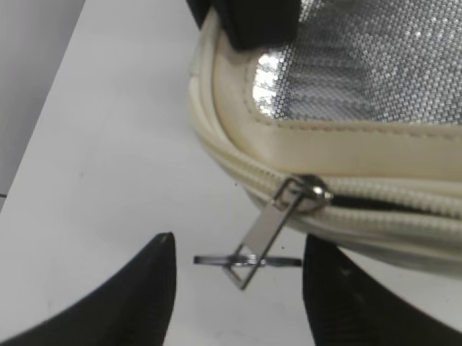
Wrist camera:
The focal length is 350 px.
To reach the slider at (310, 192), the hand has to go right.
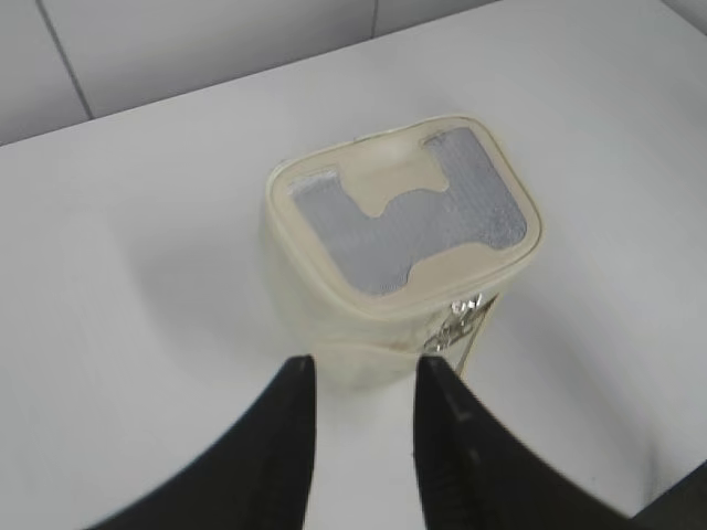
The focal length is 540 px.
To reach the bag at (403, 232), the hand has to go right.
